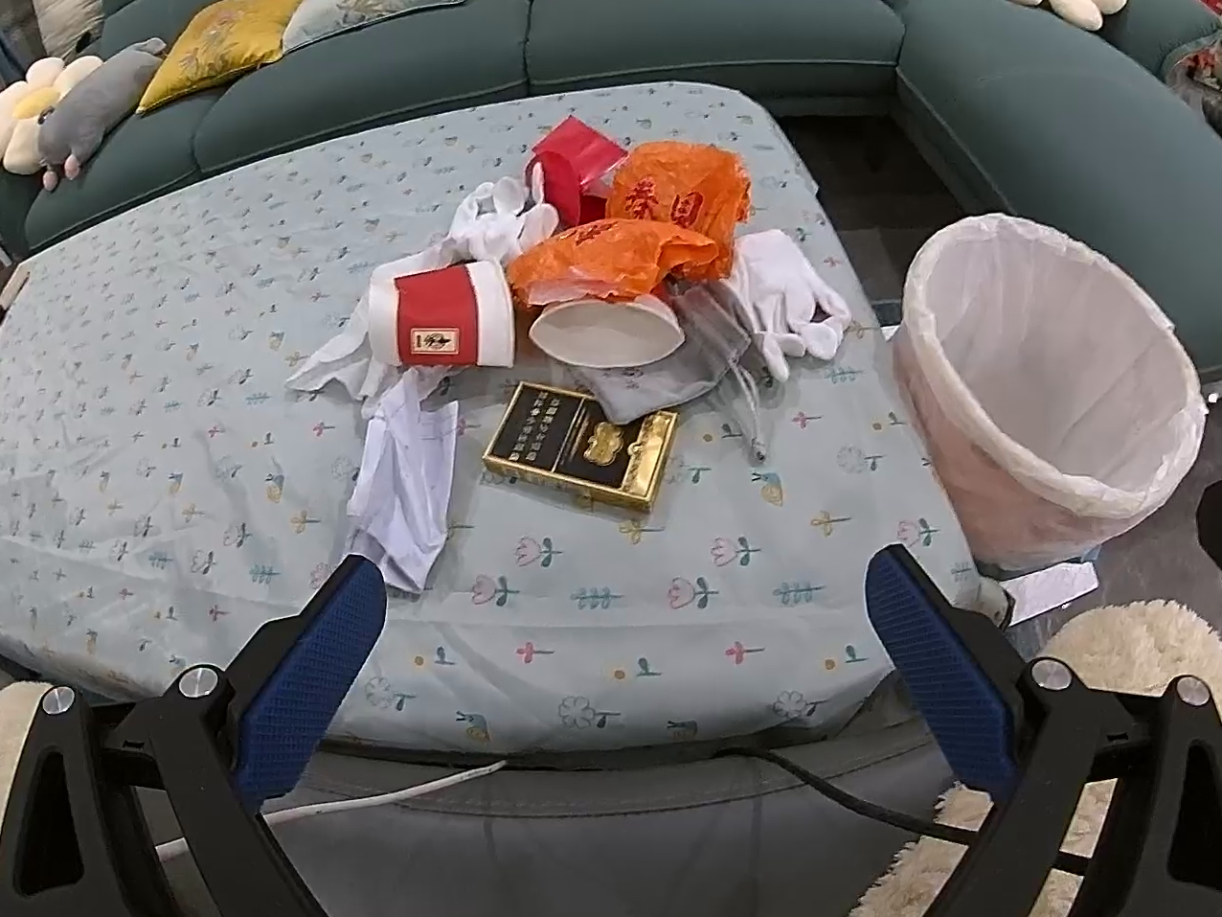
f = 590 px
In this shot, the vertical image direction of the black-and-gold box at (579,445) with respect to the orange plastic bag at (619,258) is down.
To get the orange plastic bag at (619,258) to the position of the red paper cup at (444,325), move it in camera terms 10.0 cm left, 3.2 cm down and 2.3 cm forward.
